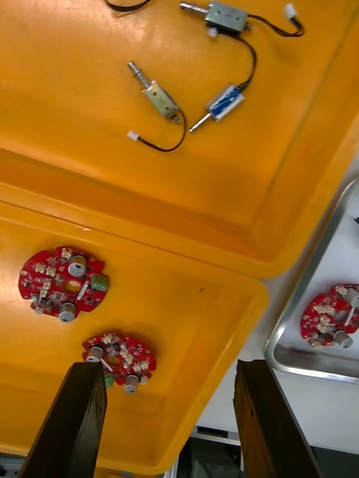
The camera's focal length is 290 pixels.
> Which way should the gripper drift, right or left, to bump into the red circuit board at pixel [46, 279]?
left
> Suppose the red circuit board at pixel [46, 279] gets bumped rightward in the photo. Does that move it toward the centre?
yes
